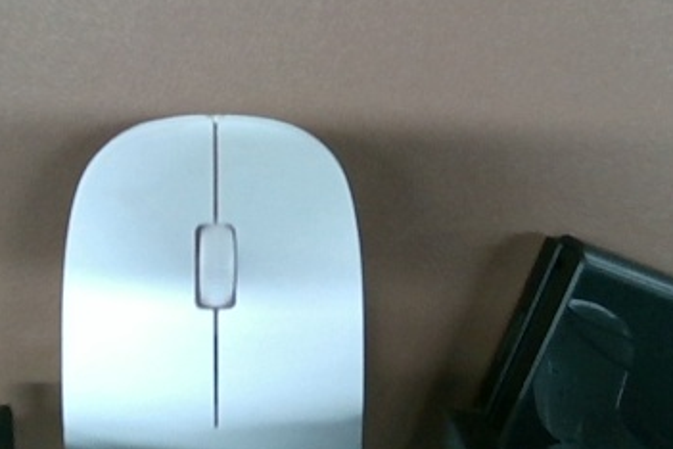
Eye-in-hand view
Prompt: I need to point straight at the white mouse at pixel (215, 350). How much left/right, how much up/down?
Response: 0.1 cm left and 2.5 cm up should do it.

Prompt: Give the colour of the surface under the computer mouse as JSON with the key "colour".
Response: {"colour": "brown"}

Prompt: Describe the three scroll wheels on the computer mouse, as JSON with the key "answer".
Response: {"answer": "The mouse has only one scroll wheel, set in the middle between its two buttons."}

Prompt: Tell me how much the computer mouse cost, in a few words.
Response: Can't tell from the photo.

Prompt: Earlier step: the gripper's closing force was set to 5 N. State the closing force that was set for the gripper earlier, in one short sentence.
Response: The gripper's closing force was set to 5 N.

